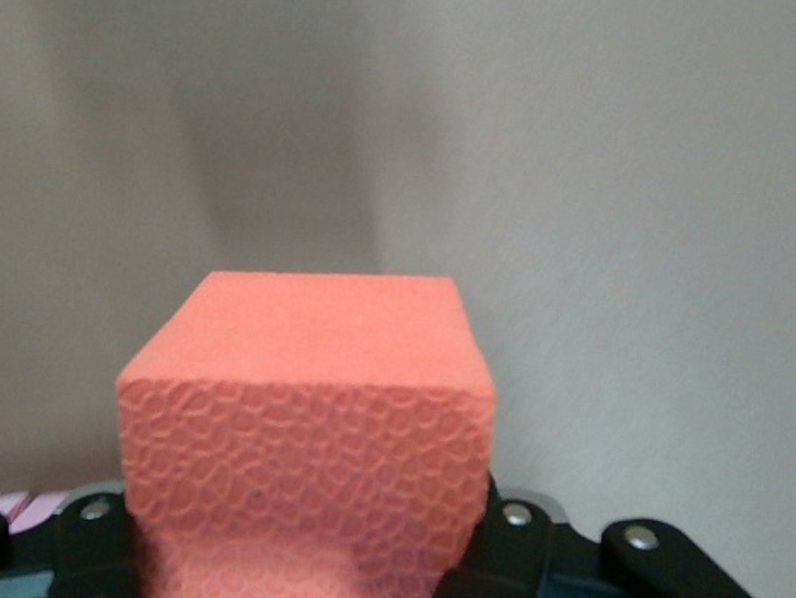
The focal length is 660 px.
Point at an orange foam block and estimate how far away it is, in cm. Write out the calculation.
Pixel: (304, 412)
Opposite edges: (122, 449), (491, 449)
Span in the image = 491 - 122 = 369 px
Physical span ≈ 5.9 cm
Distance = focal length · physical span / span in the image = 660 · 5.9 / 369 = 10.6 cm
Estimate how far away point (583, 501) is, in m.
0.278
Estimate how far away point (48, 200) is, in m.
0.276
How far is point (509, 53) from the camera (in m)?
0.250
